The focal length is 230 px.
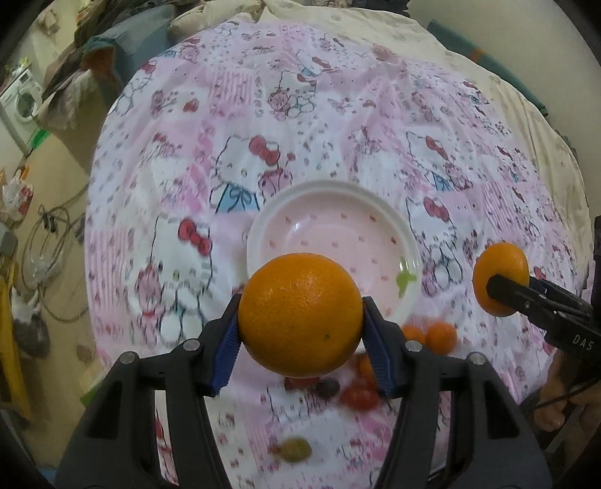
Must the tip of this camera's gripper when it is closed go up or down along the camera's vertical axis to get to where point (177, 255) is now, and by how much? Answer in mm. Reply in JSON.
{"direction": "up", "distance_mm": 20}

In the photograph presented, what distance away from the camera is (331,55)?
465mm

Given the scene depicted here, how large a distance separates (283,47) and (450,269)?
21.85 inches

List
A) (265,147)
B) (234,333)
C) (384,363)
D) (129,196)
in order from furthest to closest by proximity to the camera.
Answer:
(265,147)
(129,196)
(234,333)
(384,363)

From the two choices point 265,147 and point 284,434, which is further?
point 265,147

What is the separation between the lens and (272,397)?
0.615ft

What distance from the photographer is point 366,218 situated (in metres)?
0.288

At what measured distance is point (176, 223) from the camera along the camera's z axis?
0.716 feet

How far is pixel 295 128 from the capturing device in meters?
0.327

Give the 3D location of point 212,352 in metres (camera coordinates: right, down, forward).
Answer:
(-0.032, 0.040, 0.072)

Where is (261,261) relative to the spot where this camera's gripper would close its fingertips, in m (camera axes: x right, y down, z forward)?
(-0.040, -0.015, 0.100)

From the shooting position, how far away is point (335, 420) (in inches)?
7.25

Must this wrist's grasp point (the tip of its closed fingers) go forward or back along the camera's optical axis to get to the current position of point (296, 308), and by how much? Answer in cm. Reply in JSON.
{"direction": "back", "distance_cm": 4.3}

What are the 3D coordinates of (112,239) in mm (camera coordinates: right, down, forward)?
(-250, -3, 230)

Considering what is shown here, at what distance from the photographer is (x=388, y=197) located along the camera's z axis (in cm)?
30.5

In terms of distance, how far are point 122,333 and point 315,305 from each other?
0.828 feet

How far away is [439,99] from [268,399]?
0.706 m

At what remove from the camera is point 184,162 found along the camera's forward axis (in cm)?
26.4

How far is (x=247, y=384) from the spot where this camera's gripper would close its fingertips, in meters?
0.127

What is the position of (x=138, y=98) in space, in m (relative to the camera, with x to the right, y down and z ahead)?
(-0.258, -0.226, 0.245)

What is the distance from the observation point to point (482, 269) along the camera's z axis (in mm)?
140

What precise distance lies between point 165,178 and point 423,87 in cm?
62.8

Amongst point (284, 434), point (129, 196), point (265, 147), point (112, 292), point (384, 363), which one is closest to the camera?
point (384, 363)

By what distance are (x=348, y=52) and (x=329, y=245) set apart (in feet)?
1.970

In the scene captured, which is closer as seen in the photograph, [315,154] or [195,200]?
[195,200]

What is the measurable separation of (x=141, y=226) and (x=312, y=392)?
0.260 metres

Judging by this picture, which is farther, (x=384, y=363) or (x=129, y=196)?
(x=129, y=196)
